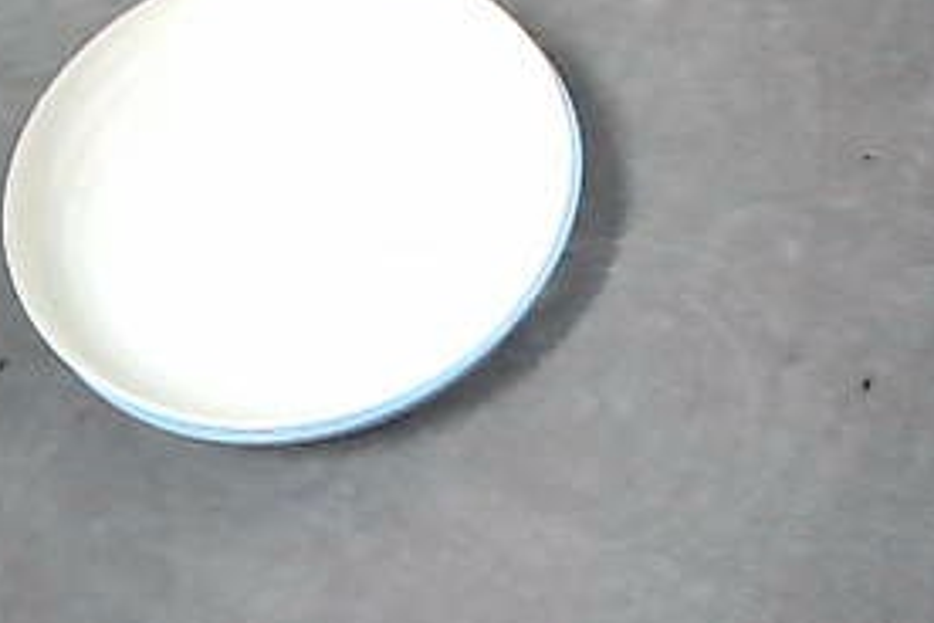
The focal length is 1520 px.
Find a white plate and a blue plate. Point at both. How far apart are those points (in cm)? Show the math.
White plate: pixel (279, 184), depth ~ 55.7 cm
Blue plate: pixel (549, 262), depth ~ 50.7 cm
Gap across the image ~ 9.8 cm
Depth gap = 55.7 - 50.7 = 5.0 cm
Straight-line distance = sqrt(gap across the image**2 + depth gap**2) = sqrt(9.8**2 + 5.0**2) = 11.0 cm
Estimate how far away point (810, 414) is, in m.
0.470
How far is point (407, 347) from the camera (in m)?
0.507
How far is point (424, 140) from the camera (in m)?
0.545
